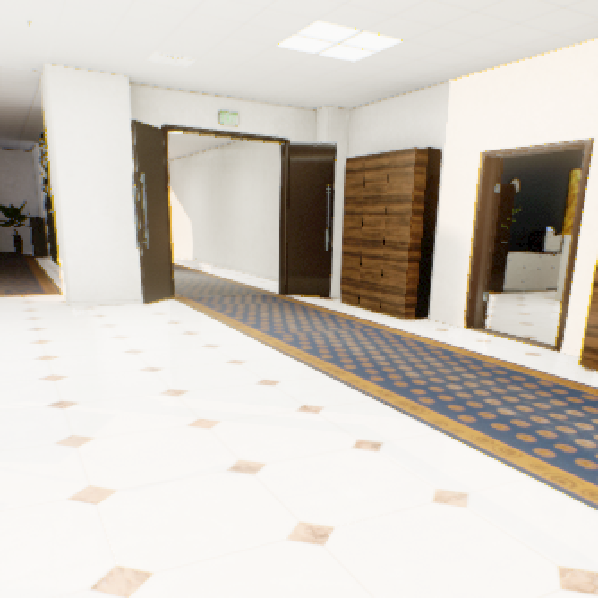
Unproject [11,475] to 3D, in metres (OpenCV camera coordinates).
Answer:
(-1.41, 0.88, 2.81)

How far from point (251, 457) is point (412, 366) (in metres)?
2.52

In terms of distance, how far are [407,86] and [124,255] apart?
453 cm

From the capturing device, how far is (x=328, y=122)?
9817 millimetres

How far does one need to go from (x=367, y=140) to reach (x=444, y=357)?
4.89 meters

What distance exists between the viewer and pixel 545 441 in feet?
10.9

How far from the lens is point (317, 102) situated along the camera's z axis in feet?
31.2

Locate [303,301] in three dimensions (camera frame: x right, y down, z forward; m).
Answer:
(0.09, 0.11, 9.49)

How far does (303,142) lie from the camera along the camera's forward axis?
33.2 feet

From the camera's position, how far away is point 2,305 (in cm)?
833

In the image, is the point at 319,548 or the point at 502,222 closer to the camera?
the point at 319,548

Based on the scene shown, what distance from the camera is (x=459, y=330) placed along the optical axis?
7222 millimetres

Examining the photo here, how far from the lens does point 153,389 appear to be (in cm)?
434

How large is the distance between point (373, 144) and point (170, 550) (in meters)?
8.09

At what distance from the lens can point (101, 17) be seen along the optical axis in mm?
6095

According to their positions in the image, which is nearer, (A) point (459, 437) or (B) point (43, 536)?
(B) point (43, 536)

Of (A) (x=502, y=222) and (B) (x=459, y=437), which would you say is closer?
(B) (x=459, y=437)

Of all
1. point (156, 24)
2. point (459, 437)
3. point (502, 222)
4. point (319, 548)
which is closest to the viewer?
point (319, 548)

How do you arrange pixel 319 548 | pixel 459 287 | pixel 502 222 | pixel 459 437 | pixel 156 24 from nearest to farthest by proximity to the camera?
pixel 319 548 → pixel 459 437 → pixel 156 24 → pixel 459 287 → pixel 502 222

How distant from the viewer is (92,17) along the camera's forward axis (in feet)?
20.0

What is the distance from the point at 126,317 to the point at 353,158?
13.4ft

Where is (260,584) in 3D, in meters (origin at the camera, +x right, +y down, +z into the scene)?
(-0.14, 1.02, 1.90)

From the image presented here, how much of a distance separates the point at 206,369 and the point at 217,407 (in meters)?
1.07
